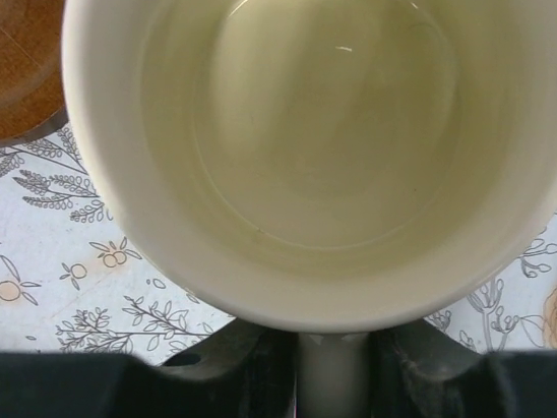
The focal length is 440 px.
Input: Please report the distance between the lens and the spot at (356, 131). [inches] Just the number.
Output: 5.5
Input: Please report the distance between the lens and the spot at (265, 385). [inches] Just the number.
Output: 2.9
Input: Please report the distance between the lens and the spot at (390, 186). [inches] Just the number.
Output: 5.1
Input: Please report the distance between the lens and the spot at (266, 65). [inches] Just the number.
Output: 5.6
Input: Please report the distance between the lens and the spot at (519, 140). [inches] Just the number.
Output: 3.3
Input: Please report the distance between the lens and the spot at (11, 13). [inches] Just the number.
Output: 6.4
